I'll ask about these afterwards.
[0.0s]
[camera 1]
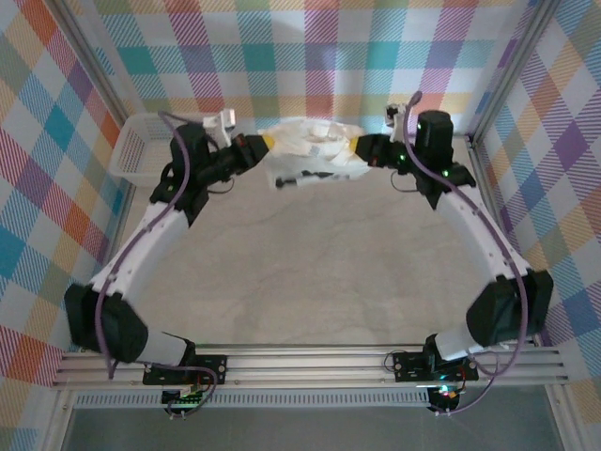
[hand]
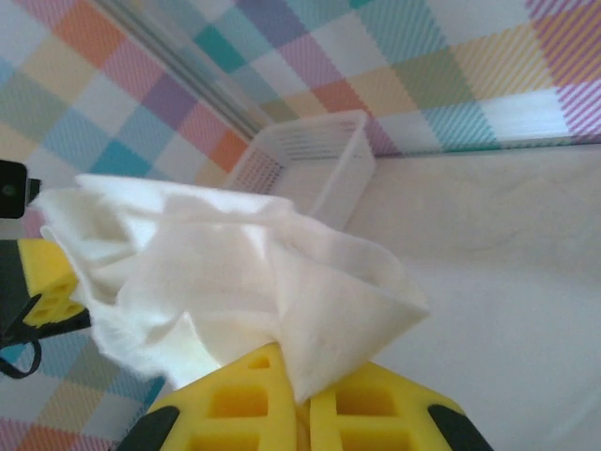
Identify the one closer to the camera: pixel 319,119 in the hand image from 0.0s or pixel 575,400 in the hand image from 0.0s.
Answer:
pixel 575,400 in the hand image from 0.0s
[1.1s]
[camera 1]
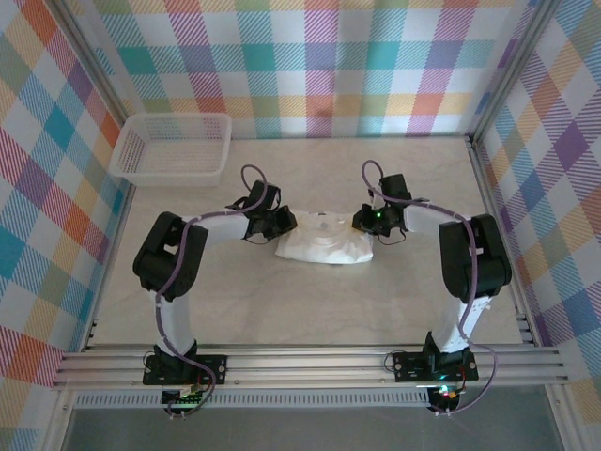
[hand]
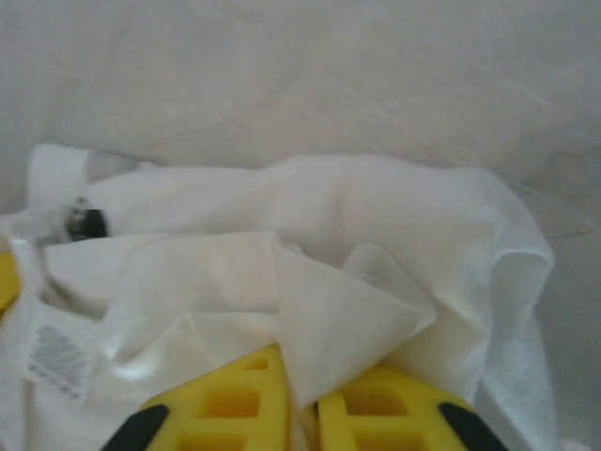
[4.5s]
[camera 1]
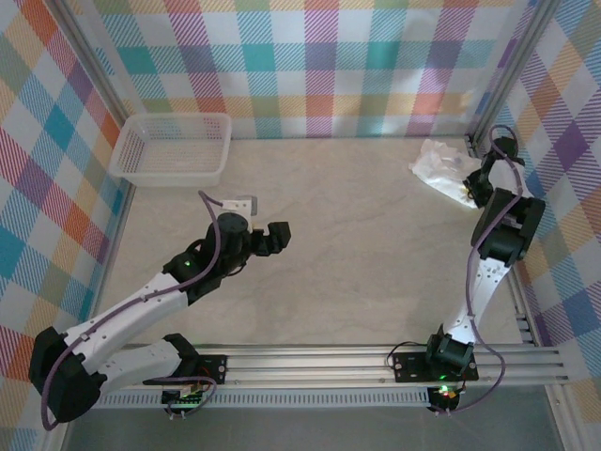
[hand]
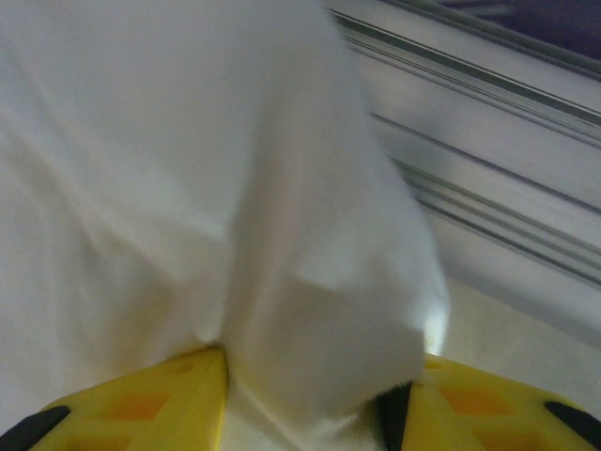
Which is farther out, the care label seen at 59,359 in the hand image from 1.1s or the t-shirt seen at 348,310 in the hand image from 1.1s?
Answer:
care label
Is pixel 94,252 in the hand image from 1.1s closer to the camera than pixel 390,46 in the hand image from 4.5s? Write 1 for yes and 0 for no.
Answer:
0
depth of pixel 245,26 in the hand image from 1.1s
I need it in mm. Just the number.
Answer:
128
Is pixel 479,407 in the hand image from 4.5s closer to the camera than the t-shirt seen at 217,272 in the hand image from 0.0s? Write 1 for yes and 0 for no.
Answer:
1
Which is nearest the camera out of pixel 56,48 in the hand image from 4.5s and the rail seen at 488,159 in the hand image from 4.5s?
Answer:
rail seen at 488,159 in the hand image from 4.5s
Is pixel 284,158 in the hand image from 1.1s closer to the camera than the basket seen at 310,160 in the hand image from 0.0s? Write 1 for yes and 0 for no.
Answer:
1
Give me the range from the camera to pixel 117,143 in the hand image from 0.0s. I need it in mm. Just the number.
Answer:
707
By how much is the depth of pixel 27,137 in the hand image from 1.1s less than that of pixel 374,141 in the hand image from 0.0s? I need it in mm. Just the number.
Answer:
431
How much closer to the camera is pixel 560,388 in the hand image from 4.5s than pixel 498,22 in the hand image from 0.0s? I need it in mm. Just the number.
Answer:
278
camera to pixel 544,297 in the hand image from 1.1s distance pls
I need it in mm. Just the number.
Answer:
88
